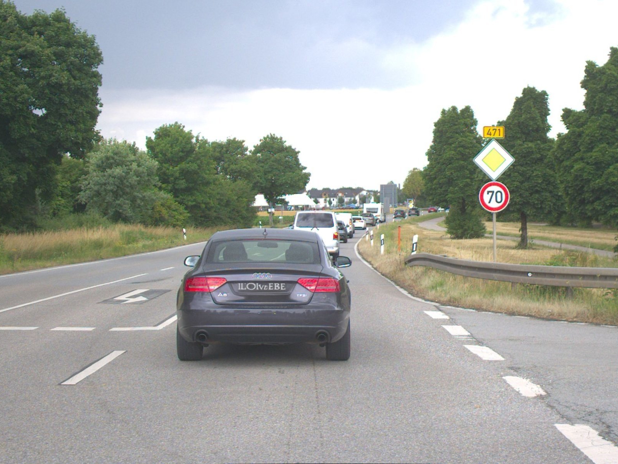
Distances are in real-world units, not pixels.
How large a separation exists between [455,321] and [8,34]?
35165mm

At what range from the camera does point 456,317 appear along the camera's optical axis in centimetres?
2018

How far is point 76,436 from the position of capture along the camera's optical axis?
362 inches

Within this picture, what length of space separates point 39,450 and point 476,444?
9.54 ft

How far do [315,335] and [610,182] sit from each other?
2018 inches

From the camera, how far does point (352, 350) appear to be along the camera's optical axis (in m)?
13.4

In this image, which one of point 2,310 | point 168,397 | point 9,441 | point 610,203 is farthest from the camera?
point 610,203

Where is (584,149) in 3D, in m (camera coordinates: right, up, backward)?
(13.36, 3.99, -64.00)

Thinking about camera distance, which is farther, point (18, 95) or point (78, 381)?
point (18, 95)

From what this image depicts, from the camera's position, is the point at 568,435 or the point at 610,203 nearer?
the point at 568,435

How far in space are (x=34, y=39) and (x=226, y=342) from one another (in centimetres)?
3977

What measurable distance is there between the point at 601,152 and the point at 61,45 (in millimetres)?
26050

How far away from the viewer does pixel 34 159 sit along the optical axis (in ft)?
179

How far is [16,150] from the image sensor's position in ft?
166

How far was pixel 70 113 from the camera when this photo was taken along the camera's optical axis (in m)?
51.3

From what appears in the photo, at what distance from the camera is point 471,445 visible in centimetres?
891

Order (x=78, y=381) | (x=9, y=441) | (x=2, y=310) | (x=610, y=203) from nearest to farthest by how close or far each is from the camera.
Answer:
(x=9, y=441) < (x=78, y=381) < (x=2, y=310) < (x=610, y=203)

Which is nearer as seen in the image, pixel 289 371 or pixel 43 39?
pixel 289 371

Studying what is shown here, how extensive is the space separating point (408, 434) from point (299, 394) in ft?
7.06

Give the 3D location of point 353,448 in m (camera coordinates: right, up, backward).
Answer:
(0.30, -1.43, -8.83)

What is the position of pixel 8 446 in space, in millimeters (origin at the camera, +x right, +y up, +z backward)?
(-1989, -1413, -8794)

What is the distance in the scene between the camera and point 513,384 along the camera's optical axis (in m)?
12.2

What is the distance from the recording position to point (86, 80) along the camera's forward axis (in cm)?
5128
